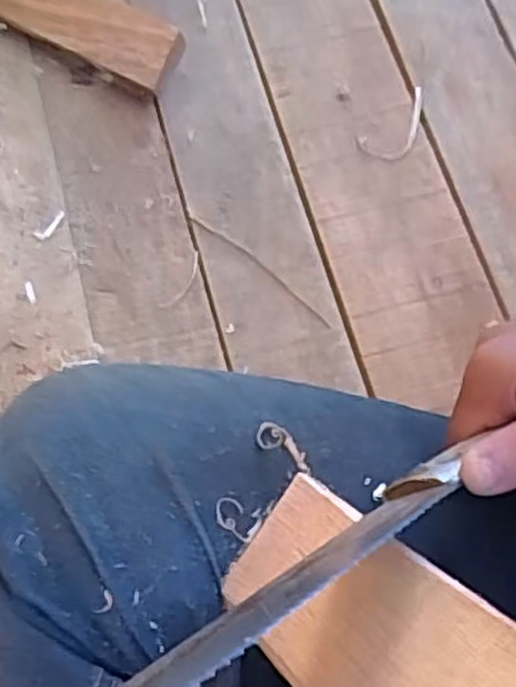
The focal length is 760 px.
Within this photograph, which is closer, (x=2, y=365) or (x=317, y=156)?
(x=2, y=365)

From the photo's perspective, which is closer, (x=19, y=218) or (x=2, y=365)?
(x=2, y=365)

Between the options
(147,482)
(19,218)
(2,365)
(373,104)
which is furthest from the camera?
(373,104)

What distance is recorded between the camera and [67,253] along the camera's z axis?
0.588 m

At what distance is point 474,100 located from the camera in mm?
681

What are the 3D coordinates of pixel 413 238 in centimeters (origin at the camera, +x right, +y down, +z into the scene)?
(11.4, -7.4, 61.6)

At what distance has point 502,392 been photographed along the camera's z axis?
0.986ft

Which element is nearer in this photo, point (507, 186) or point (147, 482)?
point (147, 482)

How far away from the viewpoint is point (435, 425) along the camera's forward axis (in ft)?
1.213

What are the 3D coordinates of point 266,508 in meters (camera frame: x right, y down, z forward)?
(0.003, 0.067, 0.303)

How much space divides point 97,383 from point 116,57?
405mm

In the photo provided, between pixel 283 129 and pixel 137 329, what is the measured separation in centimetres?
21.7

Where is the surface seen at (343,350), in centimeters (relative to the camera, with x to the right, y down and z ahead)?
(6.0, 0.8, 56.6)

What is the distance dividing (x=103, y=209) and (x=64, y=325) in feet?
0.346

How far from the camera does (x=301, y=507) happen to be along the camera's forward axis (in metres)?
0.290

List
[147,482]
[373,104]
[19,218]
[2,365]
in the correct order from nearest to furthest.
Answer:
[147,482] < [2,365] < [19,218] < [373,104]

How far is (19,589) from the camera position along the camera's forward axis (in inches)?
10.98

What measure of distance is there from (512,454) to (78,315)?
376 mm

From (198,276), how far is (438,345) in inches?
7.18

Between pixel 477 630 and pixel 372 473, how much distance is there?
0.378ft

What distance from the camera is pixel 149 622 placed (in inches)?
11.07

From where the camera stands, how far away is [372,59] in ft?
2.290

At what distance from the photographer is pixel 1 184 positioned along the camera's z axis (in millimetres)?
614
